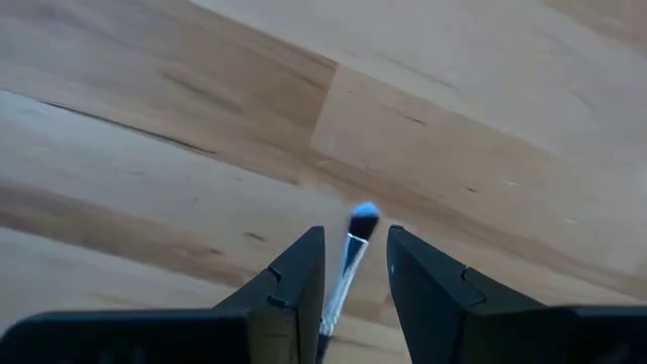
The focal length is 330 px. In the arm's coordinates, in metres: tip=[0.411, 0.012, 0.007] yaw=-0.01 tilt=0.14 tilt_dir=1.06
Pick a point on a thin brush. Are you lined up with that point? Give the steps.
Thin brush: at (349, 258)
Spot straight below the gripper: (355, 221)
Gap right in the image ≈ -0.002 m
Gap up in the image ≈ -0.015 m
Image right, in the arm's axes = (cos(yaw), sin(yaw)) = (cos(-0.01), sin(-0.01)) = (1.000, -0.010)
Image up, in the arm's axes = (-sin(yaw), cos(yaw)) = (0.010, 1.000)
Move = gap right × image right + gap up × image up = -0.002 × (1.000, -0.010) + (-0.015) × (0.010, 1.000) = (-0.002, -0.015) m
New position = tip + move = (0.411, 0.012) + (-0.002, -0.015) = (0.409, -0.003) m
Distance to move = √((-0.002)² + (-0.015)²) = 0.015 m
Lined up (within 0.02 m)? 0.015 < 0.02, so yes
